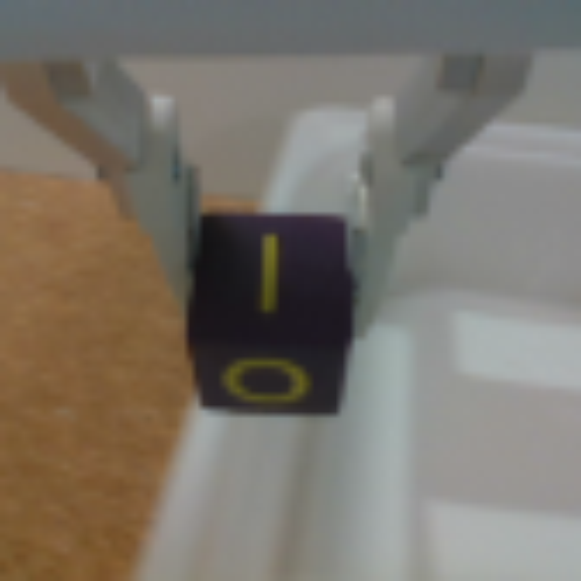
In the real scene, point <114, 335> and point <162, 342> are separated by 26 millimeters, point to point.
Between point <556, 494> and point <162, 342>, the more distant from the lens is point <162, 342>.
Looking at point <51, 376> and point <335, 79>, the one further back is point <335, 79>.
The estimated distance from point <556, 494> to point <335, 79> is 274 millimeters.
From the viewpoint of this photo, point <114, 335> is 394 millimeters away.
Of point <342, 563> and point <549, 273>, the lower depth value goes to point <342, 563>.
